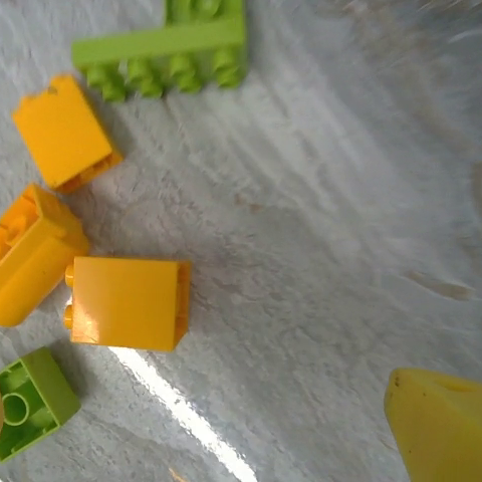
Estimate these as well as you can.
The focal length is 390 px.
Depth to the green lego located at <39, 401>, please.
16.3 centimetres
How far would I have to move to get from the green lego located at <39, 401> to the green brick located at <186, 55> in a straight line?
14.8 centimetres
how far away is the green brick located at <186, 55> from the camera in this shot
13.8 centimetres
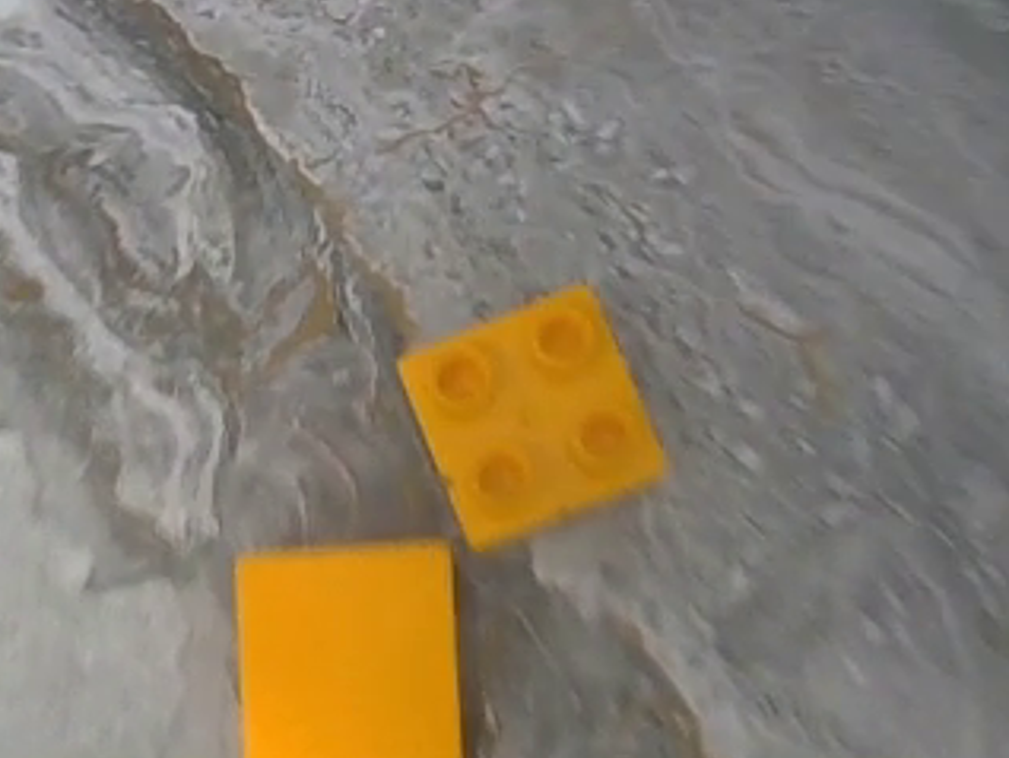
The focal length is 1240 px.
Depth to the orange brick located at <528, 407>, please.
18.5 centimetres
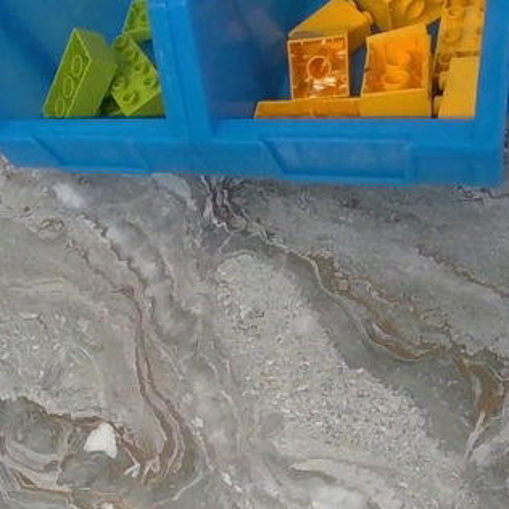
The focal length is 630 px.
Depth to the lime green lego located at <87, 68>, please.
37.6 centimetres
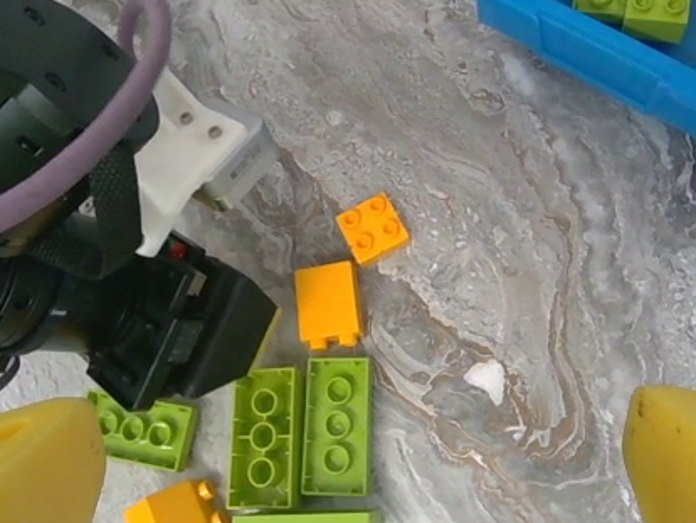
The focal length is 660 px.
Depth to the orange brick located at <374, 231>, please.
36.3 centimetres
